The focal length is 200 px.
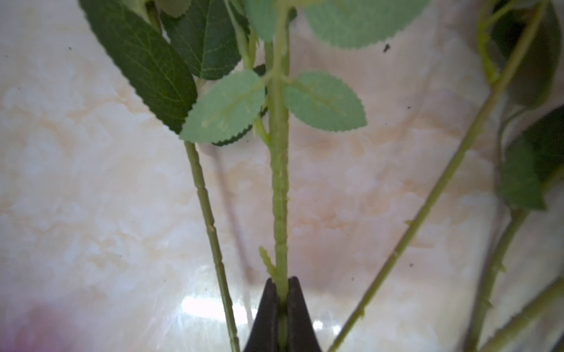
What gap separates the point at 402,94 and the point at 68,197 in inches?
7.77

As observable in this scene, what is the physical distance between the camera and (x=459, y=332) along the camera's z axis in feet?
0.355

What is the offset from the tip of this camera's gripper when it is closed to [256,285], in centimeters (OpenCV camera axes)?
(-1.3, 0.7, 1.8)

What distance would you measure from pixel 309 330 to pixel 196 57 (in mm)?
120

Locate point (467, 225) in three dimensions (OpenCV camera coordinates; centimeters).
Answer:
(10.2, 2.5, 10.7)

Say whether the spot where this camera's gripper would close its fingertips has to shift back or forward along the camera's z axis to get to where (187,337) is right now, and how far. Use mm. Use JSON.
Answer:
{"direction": "forward", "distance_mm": 20}

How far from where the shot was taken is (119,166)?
114mm

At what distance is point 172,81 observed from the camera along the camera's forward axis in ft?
0.266

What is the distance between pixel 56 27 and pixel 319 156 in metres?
0.165

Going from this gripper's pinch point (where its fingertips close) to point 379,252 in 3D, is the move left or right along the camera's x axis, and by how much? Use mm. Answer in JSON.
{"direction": "right", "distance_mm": 56}

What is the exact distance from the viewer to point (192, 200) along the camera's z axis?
112 mm

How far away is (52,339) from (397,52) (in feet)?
0.829

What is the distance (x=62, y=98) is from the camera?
0.114m

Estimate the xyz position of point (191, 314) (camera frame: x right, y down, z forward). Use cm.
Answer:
(-5.1, 7.4, 11.4)

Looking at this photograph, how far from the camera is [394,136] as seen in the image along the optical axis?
10.7 centimetres

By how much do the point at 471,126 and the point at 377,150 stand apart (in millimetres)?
50

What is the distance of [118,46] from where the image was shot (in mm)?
65

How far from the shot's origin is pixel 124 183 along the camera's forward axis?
0.114 metres

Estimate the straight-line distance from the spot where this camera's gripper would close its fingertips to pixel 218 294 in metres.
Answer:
0.041

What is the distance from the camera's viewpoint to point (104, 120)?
0.113 metres

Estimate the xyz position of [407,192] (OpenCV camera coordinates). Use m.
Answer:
(0.069, 0.008, 0.107)

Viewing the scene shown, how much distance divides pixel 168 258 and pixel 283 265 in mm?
73
